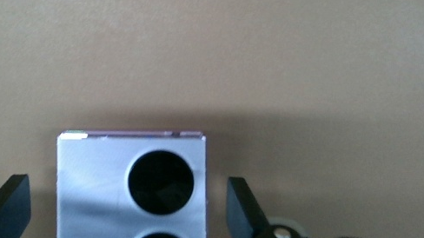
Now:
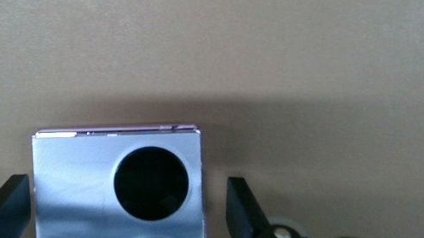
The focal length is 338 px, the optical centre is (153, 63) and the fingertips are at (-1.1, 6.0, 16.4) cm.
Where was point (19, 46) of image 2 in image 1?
[47, 56]
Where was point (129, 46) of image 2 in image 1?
[144, 60]
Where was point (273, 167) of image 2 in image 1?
[271, 171]
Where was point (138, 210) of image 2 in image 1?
[148, 205]
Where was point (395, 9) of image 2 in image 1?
[382, 36]
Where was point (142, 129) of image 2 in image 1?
[154, 134]
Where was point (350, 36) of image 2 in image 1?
[341, 58]
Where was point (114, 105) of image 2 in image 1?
[129, 112]
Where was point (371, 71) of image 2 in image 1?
[359, 91]
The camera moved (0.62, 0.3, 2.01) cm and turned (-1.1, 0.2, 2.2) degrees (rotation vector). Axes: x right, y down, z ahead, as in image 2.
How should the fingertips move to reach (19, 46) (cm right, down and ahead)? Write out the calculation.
In image 1: (47, 56)
Lens distortion: small
With the camera's turn undone = (47, 56) rotated by (1.1, -0.2, -2.2) degrees = (45, 54)
Disparity in x = 45 - 19 = 26 px
Pixels from centre = 45 - 153 = -108 px
Depth = (focal length × move right - pixels from centre × move ahead) / disparity = (338 × 0.62 - (-108) × 2.01) / 26 = (209.56 - (-217.08)) / 26 = 426.64 / 26 = 16.4 cm
Right of the camera = (x - centre x) × depth / focal length = (19 - 153) × 16.4 / 338 = -6.5 cm
Down from the camera = (y - centre y) × depth / focal length = (46 - 63) × 16.4 / 338 = -0.8 cm
Offset = (right, down, depth) - fingertips = (-6.5, -0.8, 16.4) - (-1.1, 6.0, 16.4) = (-5.4, -6.8, 0.0) cm
Between the fingers? no
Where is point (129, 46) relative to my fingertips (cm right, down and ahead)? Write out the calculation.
In image 1: (144, 60)
Lens distortion: small
With the camera's turn undone = (144, 60) rotated by (1.1, -0.2, -2.2) degrees = (143, 54)
Disparity in x = 143 - 129 = 14 px
Pixels from centre = 143 - 153 = -10 px
Depth = (focal length × move right - pixels from centre × move ahead) / disparity = (338 × 0.62 - (-10) × 2.01) / 14 = (209.56 - (-20.1)) / 14 = 229.66 / 14 = 16.4 cm
Right of the camera = (x - centre x) × depth / focal length = (129 - 153) × 16.4 / 338 = -1.2 cm
Down from the camera = (y - centre y) × depth / focal length = (46 - 63) × 16.4 / 338 = -0.8 cm
Offset = (right, down, depth) - fingertips = (-1.2, -0.8, 16.4) - (-1.1, 6.0, 16.4) = (-0.1, -6.8, 0.0) cm
Between the fingers? no
